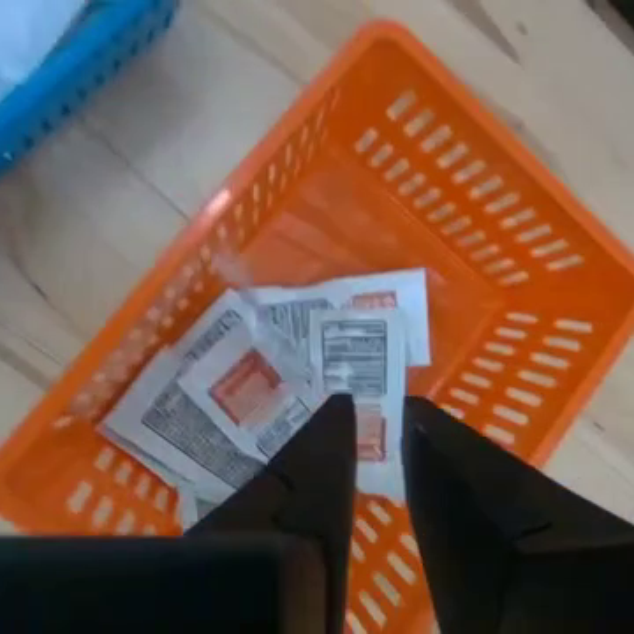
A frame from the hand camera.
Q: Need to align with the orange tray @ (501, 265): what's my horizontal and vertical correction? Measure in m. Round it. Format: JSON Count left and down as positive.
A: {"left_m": -0.05, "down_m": 0.00}
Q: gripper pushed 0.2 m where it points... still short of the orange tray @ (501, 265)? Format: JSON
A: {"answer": false}
